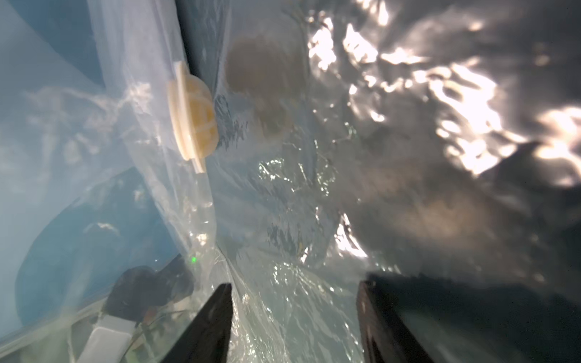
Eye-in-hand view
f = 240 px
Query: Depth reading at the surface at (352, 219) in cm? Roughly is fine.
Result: 9
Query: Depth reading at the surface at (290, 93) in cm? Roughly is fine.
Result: 9
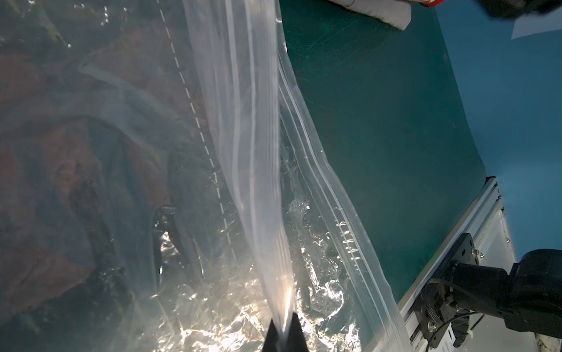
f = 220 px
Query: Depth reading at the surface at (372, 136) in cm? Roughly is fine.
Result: 29
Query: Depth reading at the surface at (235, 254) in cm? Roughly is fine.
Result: 18
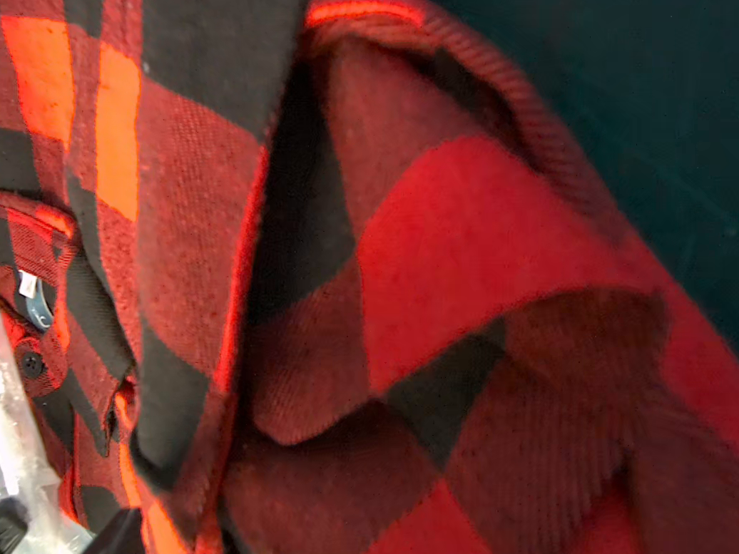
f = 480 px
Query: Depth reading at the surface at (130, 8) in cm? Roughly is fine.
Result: 8
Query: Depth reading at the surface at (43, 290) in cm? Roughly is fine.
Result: 19
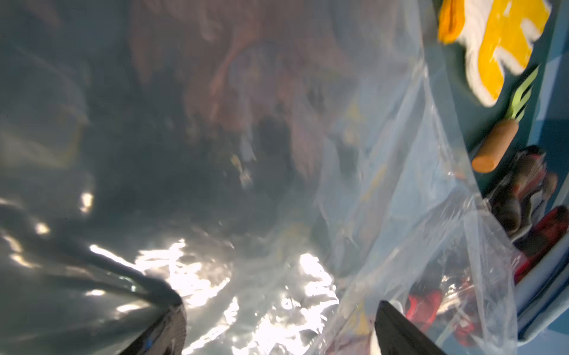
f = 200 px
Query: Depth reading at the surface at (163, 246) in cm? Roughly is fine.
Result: 8
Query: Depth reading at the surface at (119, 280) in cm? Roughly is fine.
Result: 7
